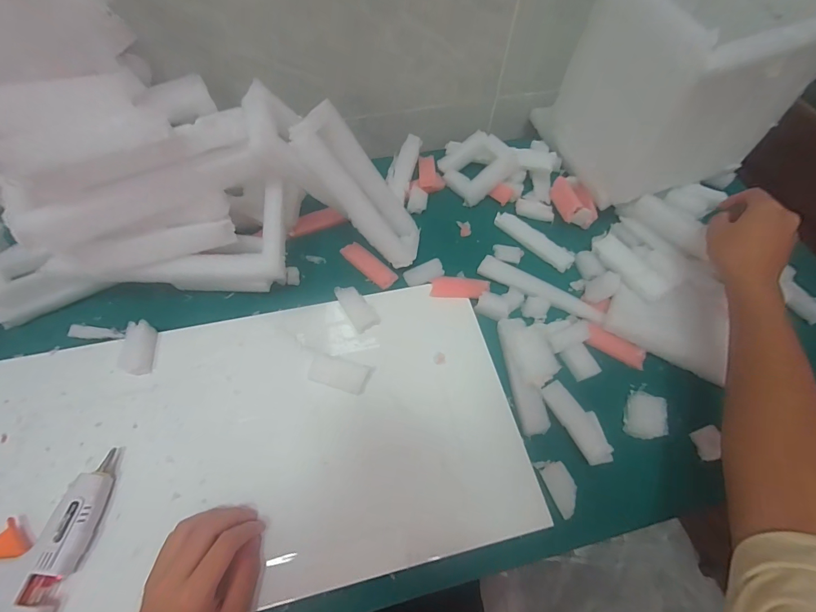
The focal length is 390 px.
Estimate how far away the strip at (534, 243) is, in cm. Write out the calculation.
Edge pixels: (496, 214), (571, 266)
Real size ≈ 13.1 cm
Apparent size = sqrt((571 - 496)^2 + (266 - 214)^2) = 91 px
Distance from the camera = focal length * real size / apparent size = 390 * 13.1 / 91 = 56.1 cm
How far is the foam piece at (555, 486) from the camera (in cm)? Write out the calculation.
Edge pixels: (539, 461), (570, 518)
Real size ≈ 6.6 cm
Apparent size = sqrt((570 - 539)^2 + (518 - 461)^2) = 65 px
Distance from the camera = focal length * real size / apparent size = 390 * 6.6 / 65 = 39.6 cm
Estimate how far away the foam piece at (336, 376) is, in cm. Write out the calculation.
Edge pixels: (310, 364), (367, 381)
Real size ≈ 6.8 cm
Apparent size = sqrt((367 - 310)^2 + (381 - 364)^2) = 59 px
Distance from the camera = focal length * real size / apparent size = 390 * 6.8 / 59 = 44.9 cm
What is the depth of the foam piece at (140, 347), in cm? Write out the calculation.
Edge pixels: (144, 320), (132, 374)
Real size ≈ 6.4 cm
Apparent size = sqrt((144 - 132)^2 + (374 - 320)^2) = 55 px
Distance from the camera = focal length * real size / apparent size = 390 * 6.4 / 55 = 45.4 cm
